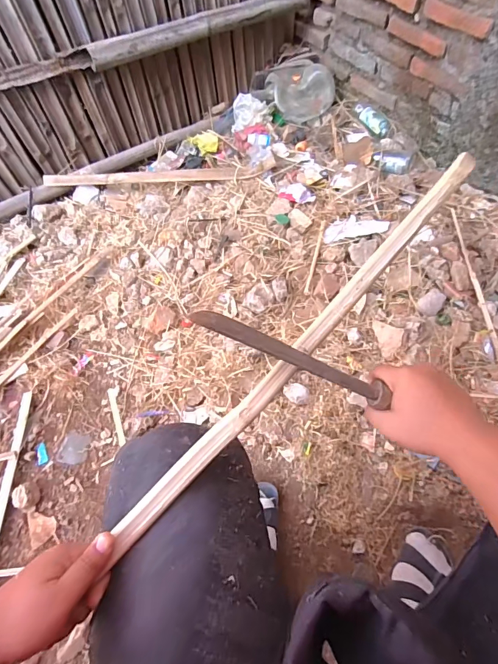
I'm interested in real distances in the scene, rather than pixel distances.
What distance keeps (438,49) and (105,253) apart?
1099 mm

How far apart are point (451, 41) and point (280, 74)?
23.65 inches

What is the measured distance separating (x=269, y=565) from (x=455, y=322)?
0.729 metres

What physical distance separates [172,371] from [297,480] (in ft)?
1.220

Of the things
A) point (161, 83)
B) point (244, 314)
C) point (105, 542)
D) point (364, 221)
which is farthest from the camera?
point (161, 83)

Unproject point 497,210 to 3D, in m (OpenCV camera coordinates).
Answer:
(0.691, -0.340, 1.032)

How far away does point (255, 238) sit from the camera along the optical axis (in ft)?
3.599

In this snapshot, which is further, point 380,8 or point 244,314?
point 380,8

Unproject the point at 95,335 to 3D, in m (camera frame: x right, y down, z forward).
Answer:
(-0.397, 0.009, 1.002)

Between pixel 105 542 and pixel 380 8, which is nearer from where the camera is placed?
pixel 105 542

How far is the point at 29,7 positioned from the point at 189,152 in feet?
1.777

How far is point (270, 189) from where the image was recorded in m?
1.185

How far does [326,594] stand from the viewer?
32.2cm

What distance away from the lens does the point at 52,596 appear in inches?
13.15

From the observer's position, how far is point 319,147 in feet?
4.197

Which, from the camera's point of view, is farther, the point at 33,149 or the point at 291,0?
the point at 291,0

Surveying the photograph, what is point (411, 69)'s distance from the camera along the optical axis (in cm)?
112.1

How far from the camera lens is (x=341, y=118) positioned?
1329 mm

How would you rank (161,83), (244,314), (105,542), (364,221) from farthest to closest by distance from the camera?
1. (161,83)
2. (364,221)
3. (244,314)
4. (105,542)

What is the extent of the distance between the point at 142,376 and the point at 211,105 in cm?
103.5

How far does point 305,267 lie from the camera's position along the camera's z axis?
40.16 inches

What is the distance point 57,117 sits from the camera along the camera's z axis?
1116mm

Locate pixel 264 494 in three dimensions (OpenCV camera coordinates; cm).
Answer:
(3.1, 32.5, 77.3)
